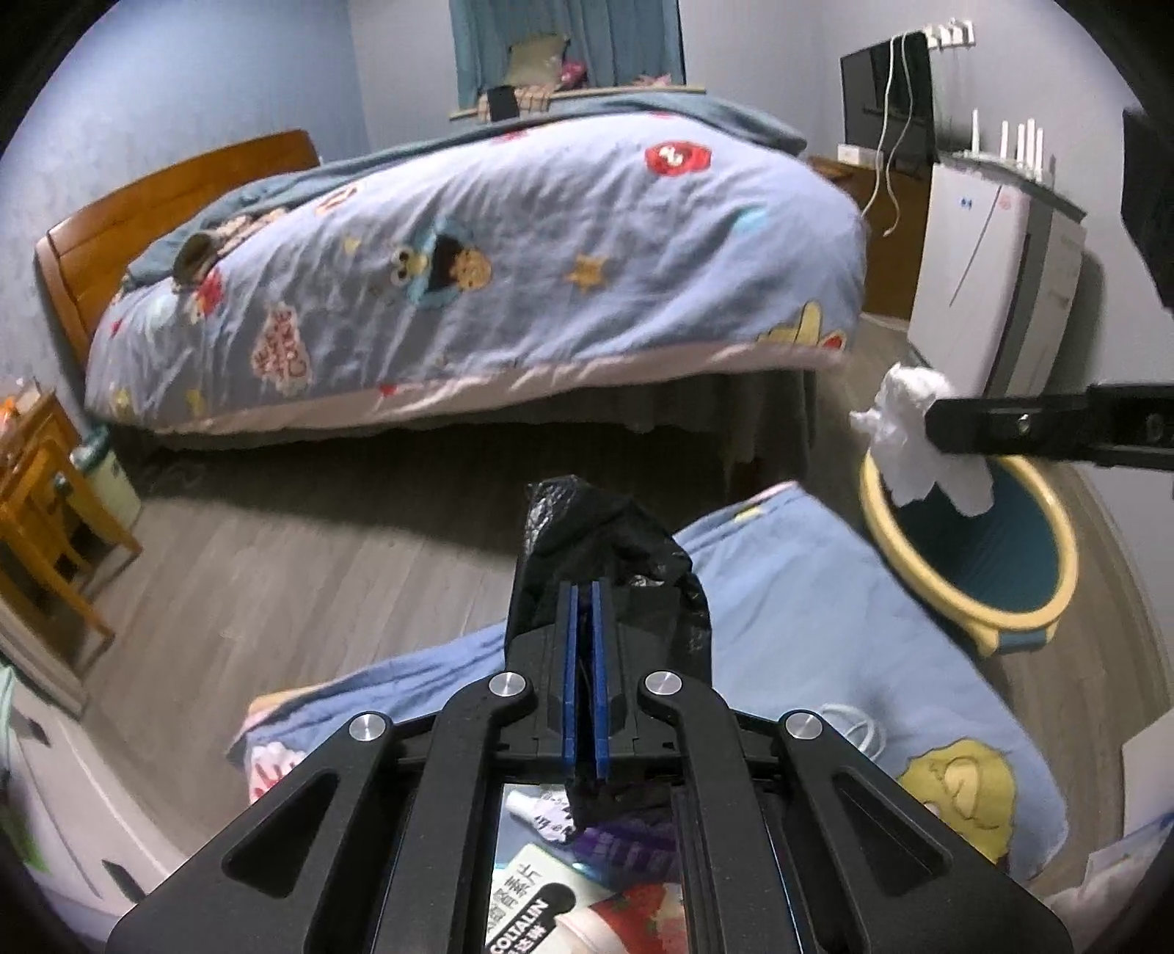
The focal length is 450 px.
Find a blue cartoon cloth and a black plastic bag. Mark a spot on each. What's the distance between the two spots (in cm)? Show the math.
Blue cartoon cloth: pixel (817, 627), depth ≈ 27.9 cm
Black plastic bag: pixel (585, 534), depth ≈ 16.2 cm
Gap in the image plane ≈ 18.3 cm
Depth gap = 27.9 − 16.2 = 11.7 cm
Total distance = √(gap in the image plane² + depth gap²) = √(18.3² + 11.7²) = 21.7 cm
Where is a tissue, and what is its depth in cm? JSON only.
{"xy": [910, 465], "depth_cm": 14.7}
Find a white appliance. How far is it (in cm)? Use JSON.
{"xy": [960, 319], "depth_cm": 70.3}
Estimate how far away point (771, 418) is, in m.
0.547
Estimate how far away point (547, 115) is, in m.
0.547
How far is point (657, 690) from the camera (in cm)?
7.6
